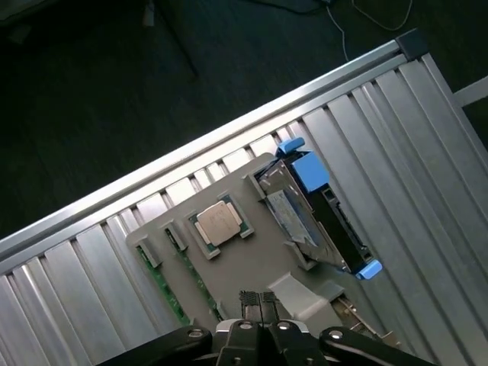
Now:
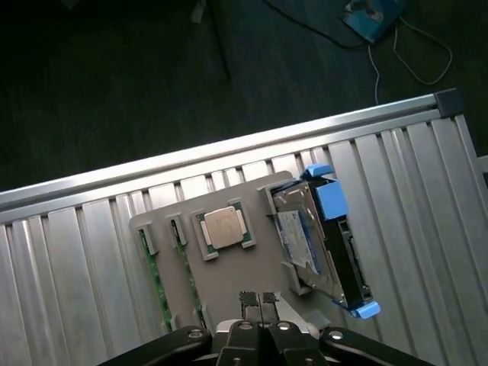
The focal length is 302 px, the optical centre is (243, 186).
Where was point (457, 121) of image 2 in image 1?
[424, 61]
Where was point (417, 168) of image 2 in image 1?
[395, 117]
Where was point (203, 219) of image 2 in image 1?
[197, 220]
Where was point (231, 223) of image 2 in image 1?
[225, 217]
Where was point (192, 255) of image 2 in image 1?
[195, 258]
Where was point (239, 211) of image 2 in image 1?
[229, 204]
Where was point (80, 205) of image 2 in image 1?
[74, 237]
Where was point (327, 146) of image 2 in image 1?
[301, 117]
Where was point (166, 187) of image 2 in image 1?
[153, 198]
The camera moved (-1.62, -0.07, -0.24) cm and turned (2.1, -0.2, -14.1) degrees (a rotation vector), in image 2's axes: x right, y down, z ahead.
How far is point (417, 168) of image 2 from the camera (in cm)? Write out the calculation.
Match in image 1: (395, 117)
Lens distortion: small
With the camera's turn undone = (395, 117) rotated by (-2.1, 0.2, 14.1) degrees = (406, 167)
Shift in x = 406 - 417 = -11 px
Pixels from centre = 406 - 243 = 163 px
Depth = (focal length * move right - pixels from centre * move ahead) / shift = (302 * (-1.62) - 163 * (-0.24)) / (-11) = (-489.24 - (-39.12)) / (-11) = -450.12 / (-11) = 40.9 cm
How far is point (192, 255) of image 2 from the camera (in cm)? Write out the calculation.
Match in image 1: (195, 258)
Lens distortion: small
With the camera's turn undone = (195, 258) rotated by (-2.1, 0.2, 14.1) degrees = (178, 256)
Shift in x = 178 - 192 = -14 px
Pixels from centre = 178 - 243 = -65 px
Depth = (focal length * move right - pixels from centre * move ahead) / shift = (302 * (-1.62) - (-65) * (-0.24)) / (-14) = (-489.24 - 15.6) / (-14) = -504.84 / (-14) = 36.1 cm
